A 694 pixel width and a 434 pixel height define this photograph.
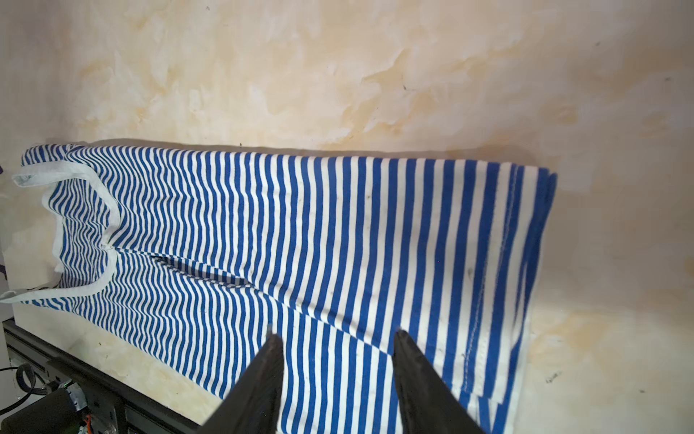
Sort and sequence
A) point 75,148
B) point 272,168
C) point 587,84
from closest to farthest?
point 587,84 → point 272,168 → point 75,148

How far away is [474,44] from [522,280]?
11.1 centimetres

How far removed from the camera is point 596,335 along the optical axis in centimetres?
11.2

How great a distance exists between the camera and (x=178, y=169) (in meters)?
0.207

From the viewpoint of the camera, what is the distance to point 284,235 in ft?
0.575

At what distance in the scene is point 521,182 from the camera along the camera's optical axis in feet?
0.377

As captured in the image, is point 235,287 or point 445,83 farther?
point 235,287

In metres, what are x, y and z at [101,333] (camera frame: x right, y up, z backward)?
(-0.304, -0.153, -0.312)

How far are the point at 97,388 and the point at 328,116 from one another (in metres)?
0.439

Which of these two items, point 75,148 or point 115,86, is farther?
point 75,148

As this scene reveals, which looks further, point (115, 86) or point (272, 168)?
point (115, 86)

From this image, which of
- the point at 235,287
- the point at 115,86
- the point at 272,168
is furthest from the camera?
the point at 115,86

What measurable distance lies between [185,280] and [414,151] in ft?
0.726

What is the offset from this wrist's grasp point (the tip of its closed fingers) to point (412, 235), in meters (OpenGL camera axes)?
(0.043, 0.035, -0.045)

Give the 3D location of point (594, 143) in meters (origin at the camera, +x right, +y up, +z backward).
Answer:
(0.111, 0.026, -0.105)

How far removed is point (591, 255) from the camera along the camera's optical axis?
11.0 centimetres

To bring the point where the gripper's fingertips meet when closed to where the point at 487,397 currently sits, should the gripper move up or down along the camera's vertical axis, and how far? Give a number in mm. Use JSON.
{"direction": "down", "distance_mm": 46}

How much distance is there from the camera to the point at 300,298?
176 mm

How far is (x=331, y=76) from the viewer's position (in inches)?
5.88

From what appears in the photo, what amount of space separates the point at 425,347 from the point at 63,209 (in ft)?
1.463

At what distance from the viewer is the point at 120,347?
0.296 metres

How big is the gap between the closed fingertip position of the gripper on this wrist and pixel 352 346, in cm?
8.0

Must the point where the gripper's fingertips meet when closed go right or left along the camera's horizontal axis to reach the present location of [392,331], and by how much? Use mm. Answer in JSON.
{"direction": "right", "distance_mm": 34}

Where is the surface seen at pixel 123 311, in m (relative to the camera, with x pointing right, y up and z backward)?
(-0.245, -0.112, -0.277)

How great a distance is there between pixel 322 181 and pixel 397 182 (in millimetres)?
48

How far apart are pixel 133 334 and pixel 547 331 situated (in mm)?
379

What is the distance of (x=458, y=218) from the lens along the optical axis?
0.128 metres
